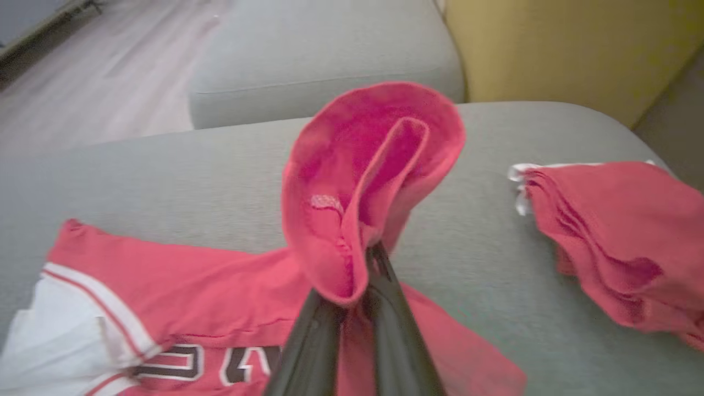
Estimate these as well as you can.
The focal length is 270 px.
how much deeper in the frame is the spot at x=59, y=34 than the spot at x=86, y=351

roughly 1.746 m

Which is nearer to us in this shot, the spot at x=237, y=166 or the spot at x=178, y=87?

the spot at x=237, y=166

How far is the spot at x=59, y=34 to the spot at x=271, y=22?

roughly 2.703 m

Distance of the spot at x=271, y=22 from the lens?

roughly 0.576 m

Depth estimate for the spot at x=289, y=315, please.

roughly 0.189 m

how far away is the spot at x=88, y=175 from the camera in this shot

roughly 0.333 m

